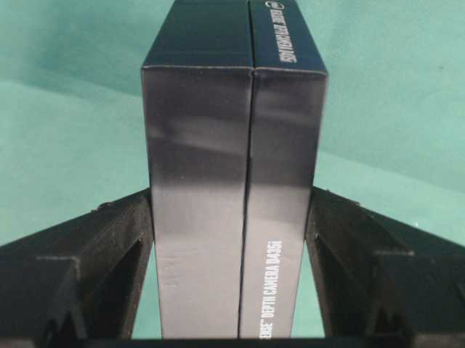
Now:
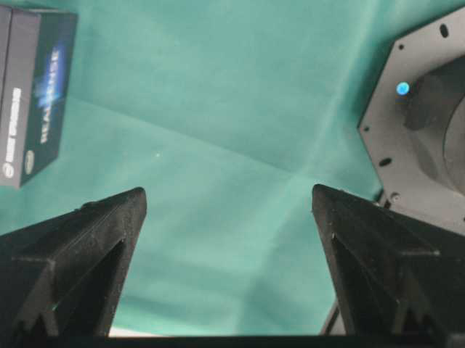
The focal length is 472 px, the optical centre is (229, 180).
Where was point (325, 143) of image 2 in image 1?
out of view
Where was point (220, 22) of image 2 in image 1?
out of view
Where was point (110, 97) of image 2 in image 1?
[355, 140]
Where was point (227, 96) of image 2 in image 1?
out of view
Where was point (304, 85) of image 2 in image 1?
out of view
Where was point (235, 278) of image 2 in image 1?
out of view
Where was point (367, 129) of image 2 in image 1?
out of view
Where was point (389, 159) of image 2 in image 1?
out of view
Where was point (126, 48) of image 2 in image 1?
[389, 65]
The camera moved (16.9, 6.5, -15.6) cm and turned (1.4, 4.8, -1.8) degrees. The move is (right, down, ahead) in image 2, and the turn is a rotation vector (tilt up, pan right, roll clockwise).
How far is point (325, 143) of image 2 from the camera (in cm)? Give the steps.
In image 1: out of view, so can't triangulate
Depth by eye ~ 46.8 cm
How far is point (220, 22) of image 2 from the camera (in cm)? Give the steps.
In image 1: out of view, so can't triangulate
Depth by eye ~ 43.4 cm
